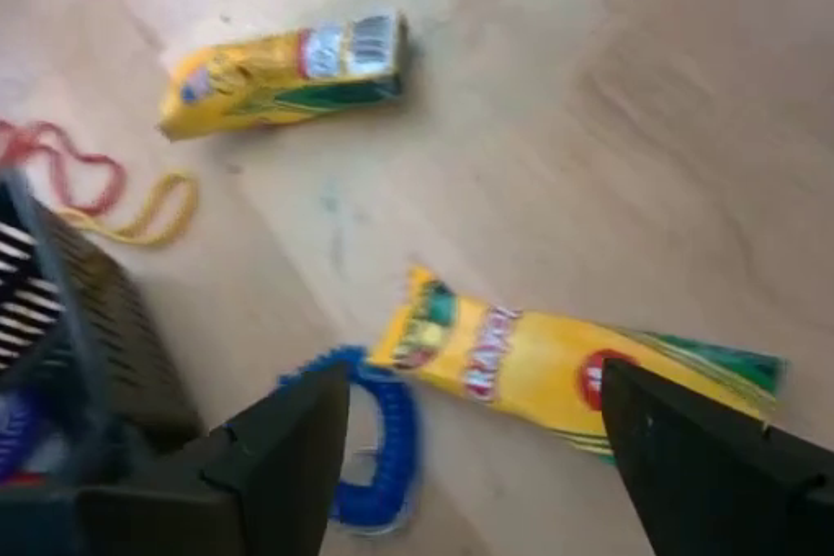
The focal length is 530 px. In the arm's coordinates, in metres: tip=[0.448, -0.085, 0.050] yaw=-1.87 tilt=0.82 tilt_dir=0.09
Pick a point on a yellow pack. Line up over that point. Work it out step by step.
Yellow pack: at (574, 376)
Where the gripper would land: (495, 393)
Error right in the image ≈ 0.019 m
Error up in the image ≈ 0.003 m
Image right, in the arm's axes = (cos(yaw), sin(yaw)) = (cos(-1.87), sin(-1.87)) = (-0.295, -0.956)
Image up, in the arm's axes = (-sin(yaw), cos(yaw)) = (0.956, -0.295)
Move = error right × image right + error up × image up = 0.019 × (-0.295, -0.956) + 0.003 × (0.956, -0.295) = (-0.003, -0.019) m
Target = tip + move = (0.448, -0.085) + (-0.003, -0.019) = (0.445, -0.104) m
Length of the move = √((-0.003)² + (-0.019)²) = 0.019 m
Lined up before the move (within 0.02 m)? 0.019 < 0.02, so yes
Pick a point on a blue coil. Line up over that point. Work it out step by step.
Blue coil: at (386, 447)
Where the gripper would land: (495, 393)
Error right in the image ≈ -0.036 m
Error up in the image ≈ -0.010 m
Image right, in the arm's axes = (cos(yaw), sin(yaw)) = (cos(-1.87), sin(-1.87)) = (-0.295, -0.956)
Image up, in the arm's axes = (-sin(yaw), cos(yaw)) = (0.956, -0.295)
Move = error right × image right + error up × image up = -0.036 × (-0.295, -0.956) + (-0.010) × (0.956, -0.295) = (0.001, 0.037) m
Target = tip + move = (0.448, -0.085) + (0.001, 0.037) = (0.449, -0.048) m
Length of the move = √(0.001² + 0.037²) = 0.037 m
Lined up before the move (within 0.02 m)? 0.037 ≥ 0.02, so no
